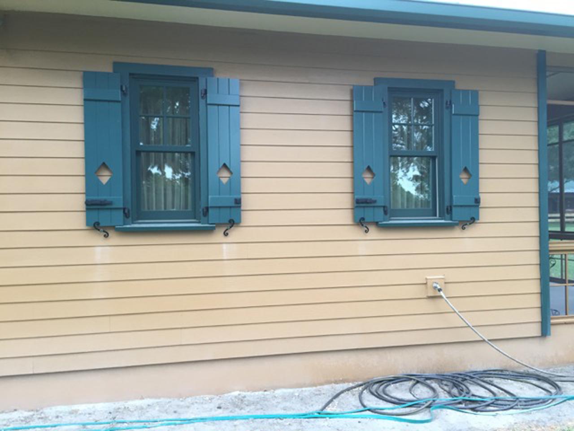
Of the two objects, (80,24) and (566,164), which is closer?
(80,24)

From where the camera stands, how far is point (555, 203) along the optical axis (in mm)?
5684

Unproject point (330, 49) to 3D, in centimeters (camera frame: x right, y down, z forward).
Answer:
(37, -140, 342)

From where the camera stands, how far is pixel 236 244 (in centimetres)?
326

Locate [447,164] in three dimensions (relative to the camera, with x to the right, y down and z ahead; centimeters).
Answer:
(142, -44, 356)

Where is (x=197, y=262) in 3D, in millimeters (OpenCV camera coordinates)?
(-714, 376, 3211)

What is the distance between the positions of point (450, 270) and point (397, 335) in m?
0.75

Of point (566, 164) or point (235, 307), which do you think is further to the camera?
point (566, 164)

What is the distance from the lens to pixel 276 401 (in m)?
3.14

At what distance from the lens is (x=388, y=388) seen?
10.8ft

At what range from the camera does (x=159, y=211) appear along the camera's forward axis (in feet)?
10.6

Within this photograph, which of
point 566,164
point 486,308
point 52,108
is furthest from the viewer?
point 566,164

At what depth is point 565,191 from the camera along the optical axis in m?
5.68

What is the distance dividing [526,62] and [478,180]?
1.22 meters

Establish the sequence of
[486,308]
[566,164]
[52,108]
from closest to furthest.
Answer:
[52,108], [486,308], [566,164]

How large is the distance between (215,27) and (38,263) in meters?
2.25

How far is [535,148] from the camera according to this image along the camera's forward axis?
147 inches

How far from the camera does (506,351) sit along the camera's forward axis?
3.69m

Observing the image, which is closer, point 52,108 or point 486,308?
point 52,108

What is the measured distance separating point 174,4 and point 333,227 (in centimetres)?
207

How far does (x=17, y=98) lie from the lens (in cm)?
296

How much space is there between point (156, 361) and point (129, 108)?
1.96m

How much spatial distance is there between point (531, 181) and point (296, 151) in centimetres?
221
